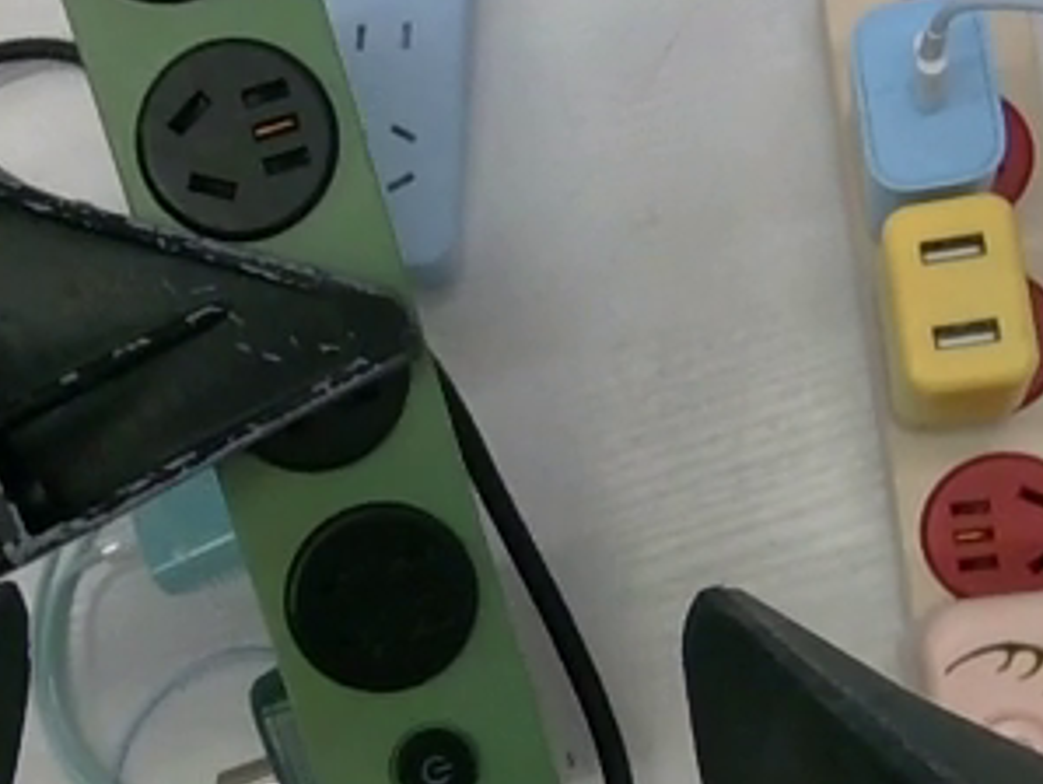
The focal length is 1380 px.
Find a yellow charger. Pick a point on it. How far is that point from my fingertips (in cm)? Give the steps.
Where the fingertips would meet: at (354, 625), depth ≈ 14.9 cm
Yellow charger: at (957, 295), depth ≈ 27.5 cm
Ahead = object depth - fingertip depth = 27.5 - 14.9 = 12.6 cm
Right of the fingertips ≈ 12.0 cm
Down from the fingertips ≈ -5.1 cm
Straight-line distance = √(ahead² + right² + down²) = √(12.6² + 12.0² + (-5.1)²) = 18.1 cm
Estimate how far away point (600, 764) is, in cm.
35.8
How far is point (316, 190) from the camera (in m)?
0.253
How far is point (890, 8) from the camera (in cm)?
29.1
